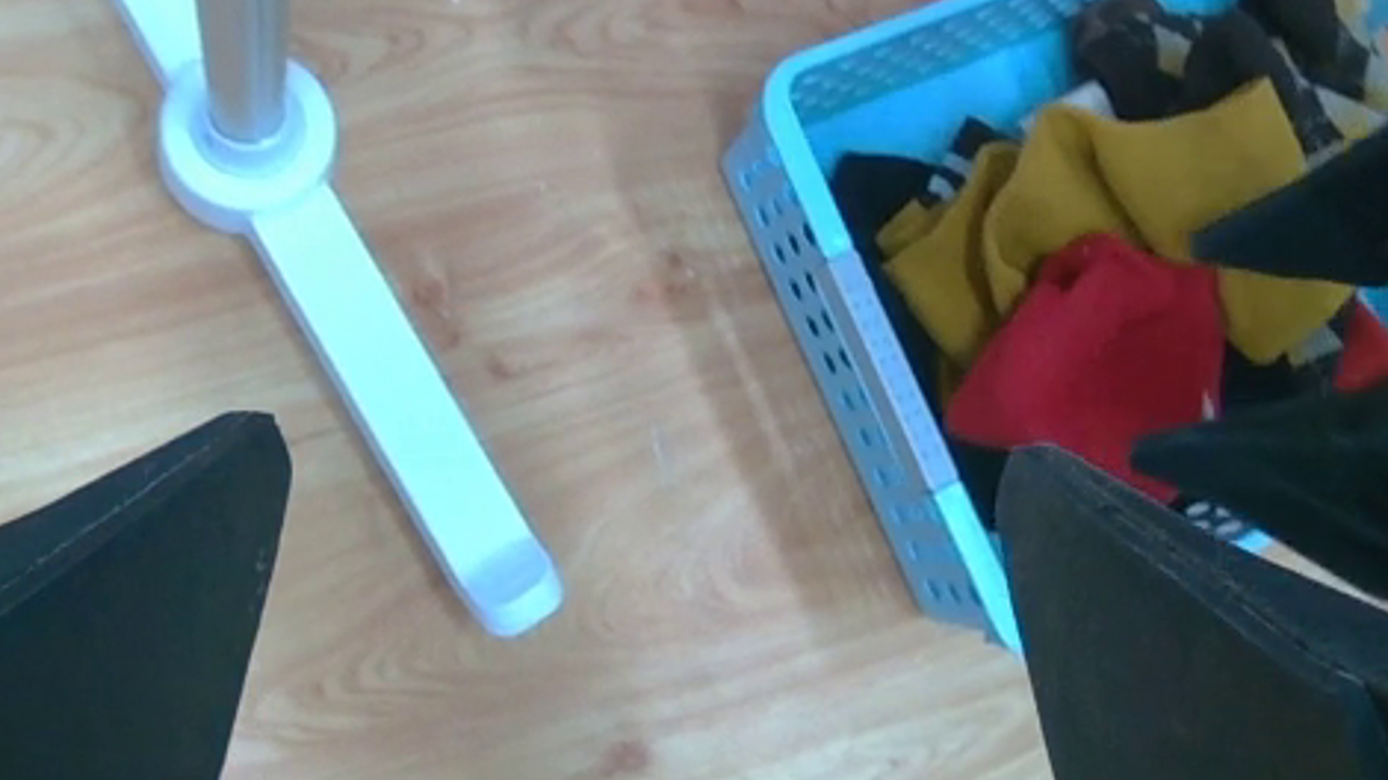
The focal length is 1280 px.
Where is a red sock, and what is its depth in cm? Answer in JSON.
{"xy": [1094, 370], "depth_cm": 43.5}
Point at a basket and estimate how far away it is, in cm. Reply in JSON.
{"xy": [964, 36], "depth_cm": 47.5}
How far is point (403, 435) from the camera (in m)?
0.420
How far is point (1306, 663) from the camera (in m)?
0.082
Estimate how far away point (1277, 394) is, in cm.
46.4
